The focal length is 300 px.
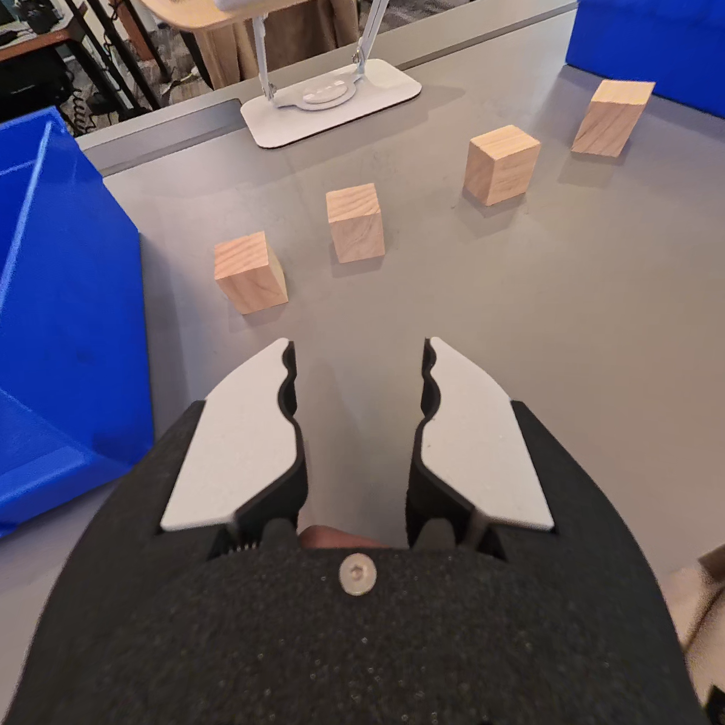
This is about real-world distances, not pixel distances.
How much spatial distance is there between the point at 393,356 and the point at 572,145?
275 millimetres

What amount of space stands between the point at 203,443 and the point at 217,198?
0.348 m

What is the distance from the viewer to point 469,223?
256 mm

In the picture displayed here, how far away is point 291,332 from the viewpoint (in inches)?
8.87

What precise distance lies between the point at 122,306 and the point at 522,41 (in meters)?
0.605

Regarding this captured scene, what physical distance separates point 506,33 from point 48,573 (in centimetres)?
77.3

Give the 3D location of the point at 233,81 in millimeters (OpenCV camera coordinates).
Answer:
(-440, -960, 1038)

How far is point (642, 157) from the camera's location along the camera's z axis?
0.869 ft

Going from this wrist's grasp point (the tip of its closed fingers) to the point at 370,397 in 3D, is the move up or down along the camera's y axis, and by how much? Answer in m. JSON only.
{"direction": "down", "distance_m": 0.032}

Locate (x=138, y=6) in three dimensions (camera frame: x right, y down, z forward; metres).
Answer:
(-2.490, -3.944, 3.374)

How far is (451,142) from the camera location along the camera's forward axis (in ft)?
1.061

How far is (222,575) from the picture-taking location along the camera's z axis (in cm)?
4.9

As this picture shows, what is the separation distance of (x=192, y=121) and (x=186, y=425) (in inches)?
22.31

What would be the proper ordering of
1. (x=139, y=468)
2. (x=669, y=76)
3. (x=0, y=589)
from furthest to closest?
1. (x=669, y=76)
2. (x=0, y=589)
3. (x=139, y=468)

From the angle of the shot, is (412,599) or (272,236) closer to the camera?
(412,599)

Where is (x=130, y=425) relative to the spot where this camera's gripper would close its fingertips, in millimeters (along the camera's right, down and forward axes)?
(-133, 46, 32)

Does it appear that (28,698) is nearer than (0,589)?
Yes

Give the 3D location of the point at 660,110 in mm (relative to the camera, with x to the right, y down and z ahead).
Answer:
(289, -244, 295)

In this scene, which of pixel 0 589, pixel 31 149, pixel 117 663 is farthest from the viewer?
pixel 31 149

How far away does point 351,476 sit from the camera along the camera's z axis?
16.8cm

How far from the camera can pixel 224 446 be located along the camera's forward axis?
0.076 metres

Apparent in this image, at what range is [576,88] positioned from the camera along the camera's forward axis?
1.115 ft

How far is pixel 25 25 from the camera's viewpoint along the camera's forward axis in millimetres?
1574

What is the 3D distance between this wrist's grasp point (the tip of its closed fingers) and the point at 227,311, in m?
0.152

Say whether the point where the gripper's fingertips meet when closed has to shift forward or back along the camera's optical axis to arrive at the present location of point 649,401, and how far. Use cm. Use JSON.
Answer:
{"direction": "forward", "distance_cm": 2.1}

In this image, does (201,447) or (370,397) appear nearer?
(201,447)

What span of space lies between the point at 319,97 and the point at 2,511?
0.504 meters
